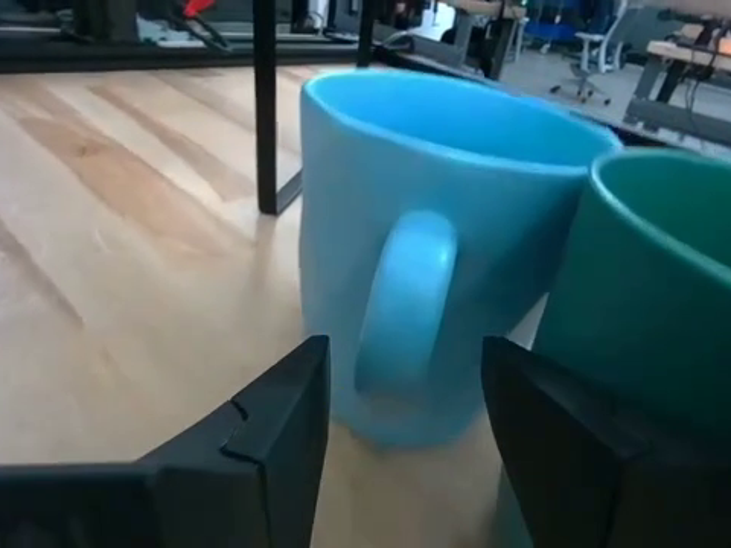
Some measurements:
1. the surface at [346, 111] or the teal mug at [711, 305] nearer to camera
Weighing the surface at [346, 111] against the teal mug at [711, 305] for camera distance, the nearer is the teal mug at [711, 305].
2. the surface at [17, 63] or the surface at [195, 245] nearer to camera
Weighing the surface at [17, 63] against the surface at [195, 245] for camera distance, the nearer is the surface at [195, 245].
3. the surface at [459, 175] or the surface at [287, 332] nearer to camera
Weighing the surface at [459, 175] against the surface at [287, 332] for camera distance, the nearer is the surface at [459, 175].
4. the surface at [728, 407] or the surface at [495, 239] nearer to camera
Weighing the surface at [728, 407] against the surface at [495, 239] for camera distance, the nearer is the surface at [728, 407].
